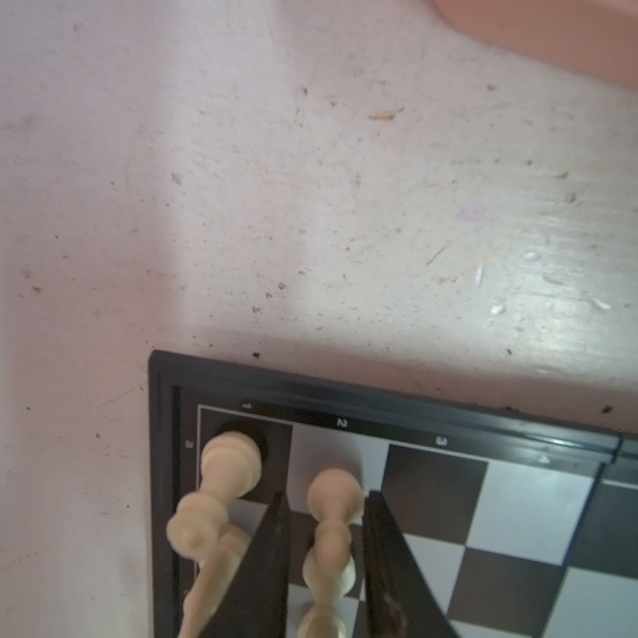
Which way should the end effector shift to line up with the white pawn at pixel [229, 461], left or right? left
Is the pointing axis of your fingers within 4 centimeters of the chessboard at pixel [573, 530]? No.
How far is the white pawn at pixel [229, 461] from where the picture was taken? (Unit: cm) 10
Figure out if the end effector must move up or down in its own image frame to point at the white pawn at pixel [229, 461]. up
